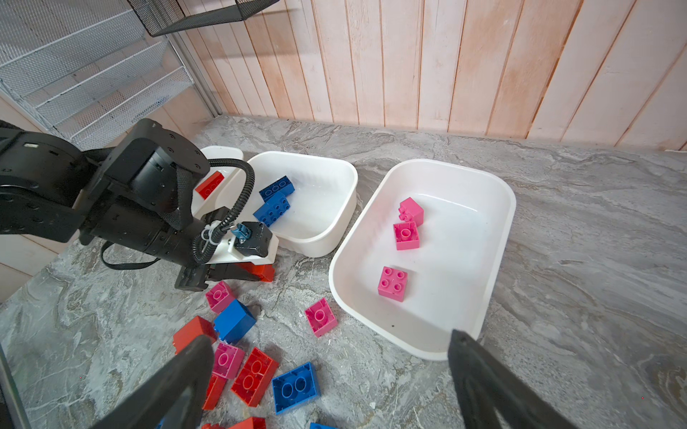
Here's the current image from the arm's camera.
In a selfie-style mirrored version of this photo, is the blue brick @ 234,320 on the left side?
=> No.
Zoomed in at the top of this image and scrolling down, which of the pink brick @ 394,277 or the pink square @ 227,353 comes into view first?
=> The pink brick.
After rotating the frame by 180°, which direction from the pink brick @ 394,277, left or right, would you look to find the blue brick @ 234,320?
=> Right.
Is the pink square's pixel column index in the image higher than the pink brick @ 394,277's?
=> No.
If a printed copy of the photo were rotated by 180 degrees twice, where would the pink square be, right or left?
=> Left.
